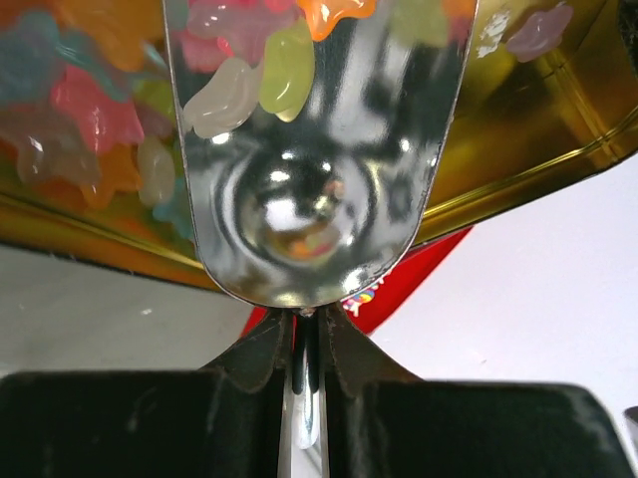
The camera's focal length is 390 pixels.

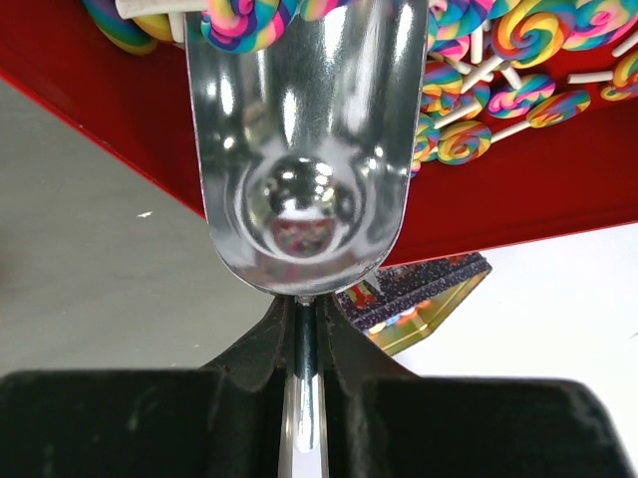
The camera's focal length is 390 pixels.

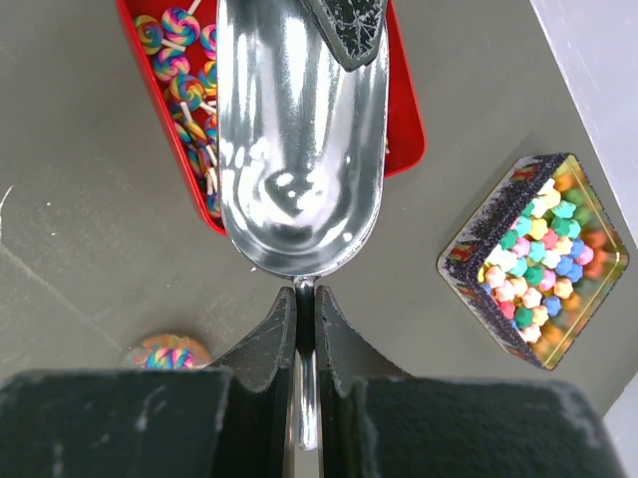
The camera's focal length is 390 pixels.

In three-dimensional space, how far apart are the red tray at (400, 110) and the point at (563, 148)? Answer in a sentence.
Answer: From the red tray at (400, 110) to the point at (563, 148) it is 25.6 centimeters.
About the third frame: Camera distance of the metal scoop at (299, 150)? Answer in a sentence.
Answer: The distance between the lens and the metal scoop at (299, 150) is 13.0 centimeters.
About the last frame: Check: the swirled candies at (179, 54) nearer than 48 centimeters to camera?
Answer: yes
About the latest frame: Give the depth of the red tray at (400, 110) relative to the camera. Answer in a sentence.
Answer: Looking through the camera, the red tray at (400, 110) is about 32.4 centimeters away.
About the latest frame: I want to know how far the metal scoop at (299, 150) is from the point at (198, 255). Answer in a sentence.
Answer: As the crow flies, the metal scoop at (299, 150) to the point at (198, 255) is 21.1 centimeters.
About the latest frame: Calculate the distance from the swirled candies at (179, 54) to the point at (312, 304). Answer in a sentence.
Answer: Measured in 3D, the distance from the swirled candies at (179, 54) to the point at (312, 304) is 24.6 centimeters.
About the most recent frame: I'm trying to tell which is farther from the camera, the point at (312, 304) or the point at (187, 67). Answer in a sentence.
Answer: Of the point at (312, 304) and the point at (187, 67), the more distant from the viewpoint is the point at (187, 67).
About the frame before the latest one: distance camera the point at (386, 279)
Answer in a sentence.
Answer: The estimated depth of the point at (386, 279) from the camera is 35.3 centimeters.
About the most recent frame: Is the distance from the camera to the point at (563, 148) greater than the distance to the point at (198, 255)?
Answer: yes
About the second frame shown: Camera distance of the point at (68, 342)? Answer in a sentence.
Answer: The range from the camera to the point at (68, 342) is 23.0 centimeters.
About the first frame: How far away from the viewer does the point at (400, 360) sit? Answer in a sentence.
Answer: The point at (400, 360) lies at roughly 61.5 centimeters from the camera.
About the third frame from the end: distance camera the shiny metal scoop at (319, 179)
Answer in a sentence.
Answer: The scene depth at the shiny metal scoop at (319, 179) is 12.2 centimeters.
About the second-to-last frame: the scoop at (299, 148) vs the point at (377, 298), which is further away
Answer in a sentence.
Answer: Of the scoop at (299, 148) and the point at (377, 298), the one sitting further away is the point at (377, 298).
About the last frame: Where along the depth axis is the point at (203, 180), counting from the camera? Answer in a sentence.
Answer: From the look of it, the point at (203, 180) is 28.1 centimeters from the camera.
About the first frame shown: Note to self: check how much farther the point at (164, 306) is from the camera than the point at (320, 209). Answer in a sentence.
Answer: The difference in camera distance, the point at (164, 306) minus the point at (320, 209), is 10.8 centimeters.
